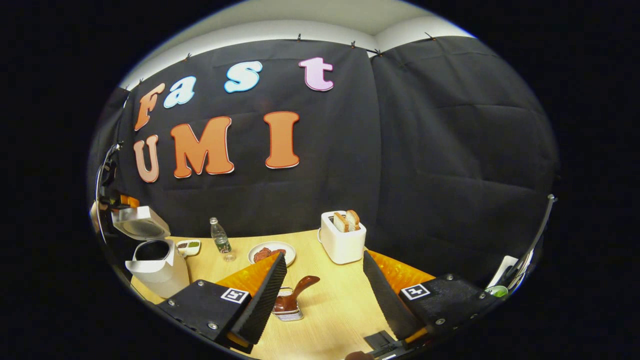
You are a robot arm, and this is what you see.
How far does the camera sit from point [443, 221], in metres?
0.519 metres
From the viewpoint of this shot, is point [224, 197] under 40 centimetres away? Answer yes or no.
no
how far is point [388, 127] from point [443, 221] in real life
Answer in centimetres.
59.6 centimetres
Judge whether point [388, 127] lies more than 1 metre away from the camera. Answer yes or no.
no
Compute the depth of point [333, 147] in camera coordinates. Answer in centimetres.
78.4 centimetres
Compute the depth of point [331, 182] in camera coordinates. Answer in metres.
0.823 metres
